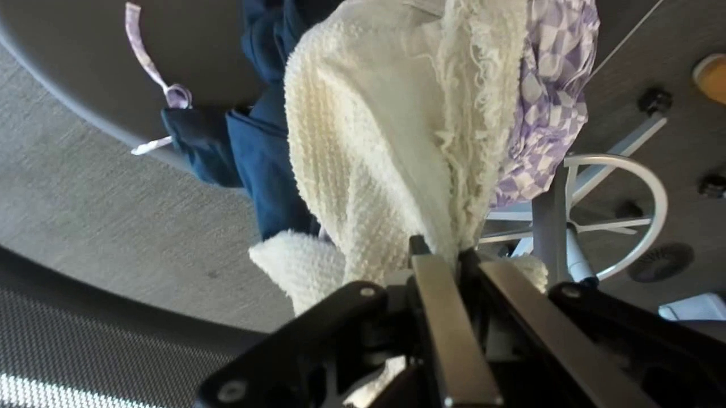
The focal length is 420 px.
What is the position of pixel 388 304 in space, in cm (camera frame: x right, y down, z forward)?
(0.7, 2.8, 11.7)

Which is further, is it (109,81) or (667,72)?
(667,72)

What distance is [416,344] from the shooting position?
11.3 centimetres

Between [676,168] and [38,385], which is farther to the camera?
[676,168]

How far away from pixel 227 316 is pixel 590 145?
1562 millimetres

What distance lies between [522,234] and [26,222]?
168.0 centimetres

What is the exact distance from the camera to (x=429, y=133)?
0.161m

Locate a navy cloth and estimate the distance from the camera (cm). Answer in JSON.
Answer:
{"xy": [266, 147], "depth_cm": 29.5}

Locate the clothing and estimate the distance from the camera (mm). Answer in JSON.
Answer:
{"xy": [391, 153], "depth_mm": 160}

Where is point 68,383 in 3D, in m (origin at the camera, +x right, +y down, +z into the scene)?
(-0.203, 0.122, 0.285)

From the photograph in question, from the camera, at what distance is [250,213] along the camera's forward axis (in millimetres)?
1441

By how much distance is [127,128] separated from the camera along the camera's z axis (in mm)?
374

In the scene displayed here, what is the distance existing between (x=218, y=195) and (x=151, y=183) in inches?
8.39

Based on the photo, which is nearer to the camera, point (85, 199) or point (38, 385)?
point (38, 385)

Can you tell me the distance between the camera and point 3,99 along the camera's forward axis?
3.888 ft

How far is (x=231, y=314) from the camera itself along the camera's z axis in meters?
1.833

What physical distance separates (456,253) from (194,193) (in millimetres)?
1377

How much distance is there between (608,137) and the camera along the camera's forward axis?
48.06 inches

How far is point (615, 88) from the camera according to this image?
112.6 cm
